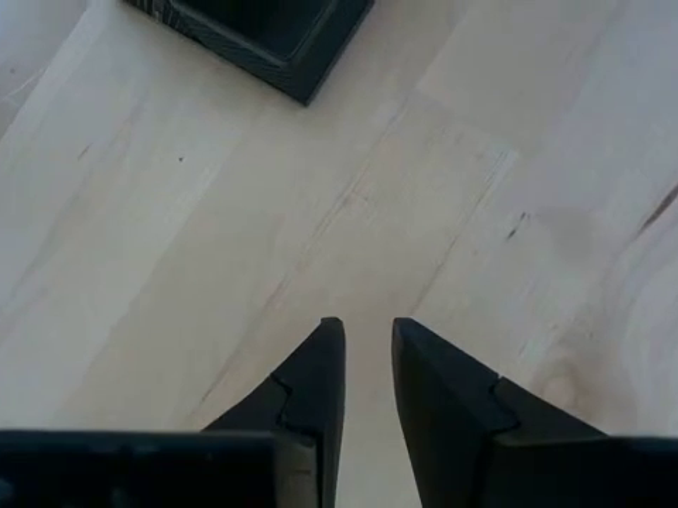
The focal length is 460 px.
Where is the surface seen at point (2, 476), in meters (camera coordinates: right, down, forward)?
(-0.026, 0.017, 0.034)

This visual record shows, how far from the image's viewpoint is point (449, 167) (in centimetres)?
16.7

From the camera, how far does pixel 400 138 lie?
0.169 m

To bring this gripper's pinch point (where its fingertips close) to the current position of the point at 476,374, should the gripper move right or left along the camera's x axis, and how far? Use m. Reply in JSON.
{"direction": "right", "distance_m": 0.019}

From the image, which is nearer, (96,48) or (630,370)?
(630,370)

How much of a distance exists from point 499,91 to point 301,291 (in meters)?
0.102

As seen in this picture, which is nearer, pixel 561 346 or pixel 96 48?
pixel 561 346

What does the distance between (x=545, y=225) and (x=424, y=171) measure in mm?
46

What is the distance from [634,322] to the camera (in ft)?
0.517

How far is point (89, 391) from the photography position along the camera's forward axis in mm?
167

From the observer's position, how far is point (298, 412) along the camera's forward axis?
0.061m

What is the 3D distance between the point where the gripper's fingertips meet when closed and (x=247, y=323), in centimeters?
6.8

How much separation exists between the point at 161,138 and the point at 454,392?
156 mm

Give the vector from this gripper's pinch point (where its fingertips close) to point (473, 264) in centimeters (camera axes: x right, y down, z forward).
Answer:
(4.3, -1.6, 5.3)

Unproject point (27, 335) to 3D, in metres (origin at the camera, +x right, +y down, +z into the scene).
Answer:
(-0.123, 0.032, 0.172)

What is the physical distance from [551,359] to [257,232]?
0.112m

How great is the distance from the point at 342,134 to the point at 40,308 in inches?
5.37

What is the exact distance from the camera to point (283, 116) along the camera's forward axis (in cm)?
17.5

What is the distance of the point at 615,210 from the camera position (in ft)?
0.531

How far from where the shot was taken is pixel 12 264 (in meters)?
0.177

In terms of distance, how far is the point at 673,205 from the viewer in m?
0.161

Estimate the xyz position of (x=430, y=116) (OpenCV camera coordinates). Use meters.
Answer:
(0.033, -0.050, 0.169)

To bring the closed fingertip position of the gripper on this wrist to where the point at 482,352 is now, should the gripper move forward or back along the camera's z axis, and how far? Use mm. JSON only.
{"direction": "forward", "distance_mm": 50}

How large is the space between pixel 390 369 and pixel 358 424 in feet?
0.269
